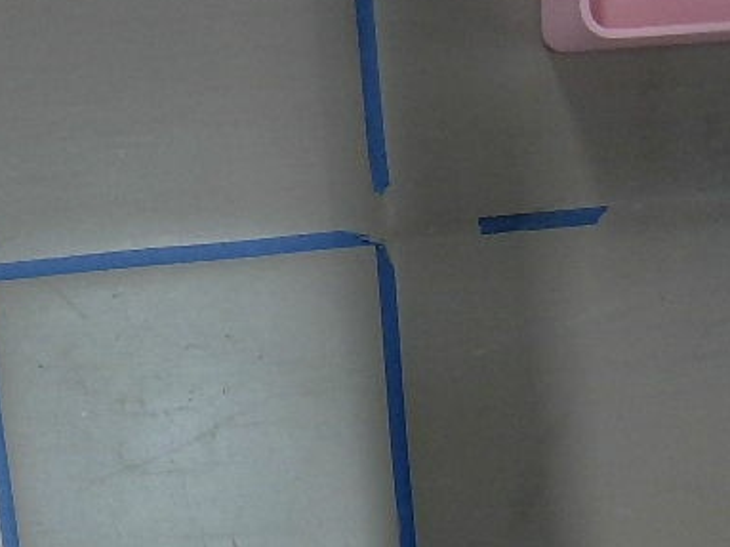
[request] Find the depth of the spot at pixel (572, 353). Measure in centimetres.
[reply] It's about 52.9 cm away.
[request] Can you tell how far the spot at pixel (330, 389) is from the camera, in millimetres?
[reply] Roughly 522 mm from the viewpoint.
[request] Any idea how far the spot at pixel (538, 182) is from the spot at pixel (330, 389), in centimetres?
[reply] The distance is about 17.1 cm.
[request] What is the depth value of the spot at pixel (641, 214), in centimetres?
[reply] Somewhere near 52.3 cm.
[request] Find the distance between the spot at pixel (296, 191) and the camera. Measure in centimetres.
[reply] The depth is 51.0 cm.
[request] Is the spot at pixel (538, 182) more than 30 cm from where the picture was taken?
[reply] Yes
